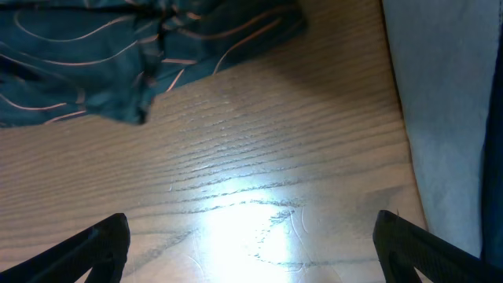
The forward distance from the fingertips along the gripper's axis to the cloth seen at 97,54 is twelve centimetres.
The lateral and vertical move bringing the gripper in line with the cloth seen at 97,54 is eleven centimetres left and five centimetres up.
